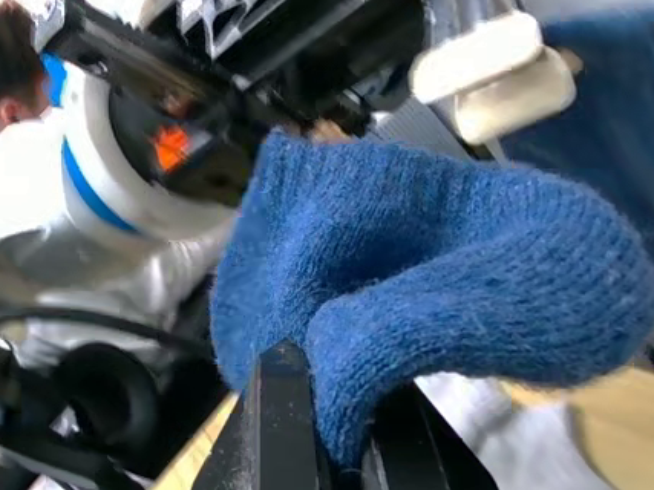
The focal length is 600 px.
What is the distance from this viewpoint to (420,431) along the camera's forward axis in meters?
0.067

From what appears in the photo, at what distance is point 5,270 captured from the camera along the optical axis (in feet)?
0.673

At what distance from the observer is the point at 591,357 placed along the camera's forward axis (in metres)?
0.063

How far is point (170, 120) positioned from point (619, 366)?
11.4cm

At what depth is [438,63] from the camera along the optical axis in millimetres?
111

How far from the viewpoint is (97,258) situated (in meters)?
0.199

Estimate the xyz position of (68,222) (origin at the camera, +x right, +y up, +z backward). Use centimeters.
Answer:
(-8.3, 0.7, -18.6)

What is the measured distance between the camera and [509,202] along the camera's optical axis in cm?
8.1

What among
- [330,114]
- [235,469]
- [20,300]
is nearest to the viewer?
[235,469]

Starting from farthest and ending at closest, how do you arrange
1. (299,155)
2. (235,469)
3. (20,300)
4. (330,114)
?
(20,300) > (330,114) > (299,155) > (235,469)

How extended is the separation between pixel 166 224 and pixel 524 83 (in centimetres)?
10.9

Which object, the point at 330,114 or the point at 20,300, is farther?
the point at 20,300

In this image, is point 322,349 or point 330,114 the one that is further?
point 330,114

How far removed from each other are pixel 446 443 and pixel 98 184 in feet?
0.445

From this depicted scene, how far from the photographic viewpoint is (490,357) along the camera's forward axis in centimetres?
6.5

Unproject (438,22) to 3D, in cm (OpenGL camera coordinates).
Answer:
(2.0, 4.0, -11.3)

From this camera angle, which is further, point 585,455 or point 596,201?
point 585,455

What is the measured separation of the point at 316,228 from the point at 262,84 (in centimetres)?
5.8

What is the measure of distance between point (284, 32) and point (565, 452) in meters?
0.260

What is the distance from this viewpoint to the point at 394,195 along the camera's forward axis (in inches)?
3.73

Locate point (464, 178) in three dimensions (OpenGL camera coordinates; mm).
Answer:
(20, 10, -91)

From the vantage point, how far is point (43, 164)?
0.636 ft

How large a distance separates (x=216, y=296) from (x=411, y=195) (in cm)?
4.4
